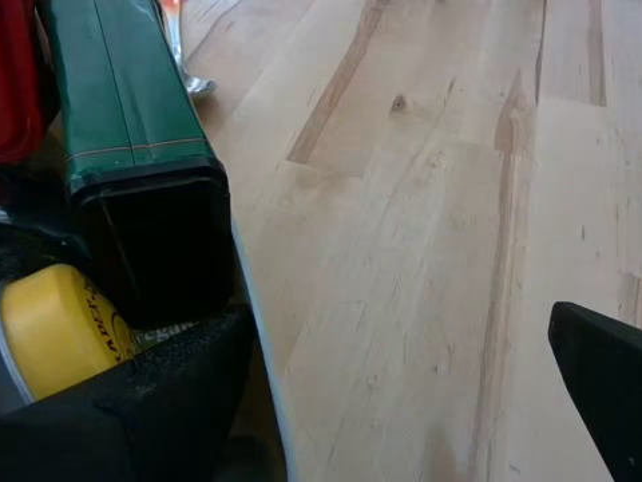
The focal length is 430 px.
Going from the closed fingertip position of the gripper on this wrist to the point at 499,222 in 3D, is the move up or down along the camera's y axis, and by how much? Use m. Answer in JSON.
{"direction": "up", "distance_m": 0.029}

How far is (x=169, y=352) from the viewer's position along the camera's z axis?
0.081 meters

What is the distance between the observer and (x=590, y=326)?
8.4 centimetres

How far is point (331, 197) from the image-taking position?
22.7 centimetres

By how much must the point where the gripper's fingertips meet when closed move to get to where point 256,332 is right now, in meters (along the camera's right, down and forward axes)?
(-0.037, 0.003, 0.004)

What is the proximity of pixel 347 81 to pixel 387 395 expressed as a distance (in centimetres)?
19.8

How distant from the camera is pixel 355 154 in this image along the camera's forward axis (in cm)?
24.3

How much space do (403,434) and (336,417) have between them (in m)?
0.026

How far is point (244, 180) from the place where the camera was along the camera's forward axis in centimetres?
23.3

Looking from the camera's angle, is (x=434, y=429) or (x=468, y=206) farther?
(x=468, y=206)

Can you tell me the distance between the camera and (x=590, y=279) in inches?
7.67

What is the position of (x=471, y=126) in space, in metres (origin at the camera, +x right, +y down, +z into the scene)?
(0.092, -0.070, 0.257)

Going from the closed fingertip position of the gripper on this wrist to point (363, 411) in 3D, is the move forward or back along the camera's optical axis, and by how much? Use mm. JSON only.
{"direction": "forward", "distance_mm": 60}

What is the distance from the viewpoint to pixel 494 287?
0.195m

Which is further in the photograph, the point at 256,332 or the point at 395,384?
the point at 395,384

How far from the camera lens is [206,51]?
0.296m

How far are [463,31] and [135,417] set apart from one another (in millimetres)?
336

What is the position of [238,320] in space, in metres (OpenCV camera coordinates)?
(-0.018, 0.018, 0.099)

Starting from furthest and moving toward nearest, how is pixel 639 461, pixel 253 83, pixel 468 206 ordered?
pixel 253 83
pixel 468 206
pixel 639 461

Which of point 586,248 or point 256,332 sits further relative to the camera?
point 586,248

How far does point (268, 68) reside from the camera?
28.6cm

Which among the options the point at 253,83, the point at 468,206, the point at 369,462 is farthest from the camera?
the point at 253,83

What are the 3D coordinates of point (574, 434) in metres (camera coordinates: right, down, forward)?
(0.099, 0.076, 0.158)

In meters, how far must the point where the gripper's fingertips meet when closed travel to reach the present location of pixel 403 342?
0.080

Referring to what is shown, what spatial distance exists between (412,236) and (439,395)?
3.06 inches

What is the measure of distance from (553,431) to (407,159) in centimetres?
15.1

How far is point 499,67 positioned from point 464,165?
0.102m
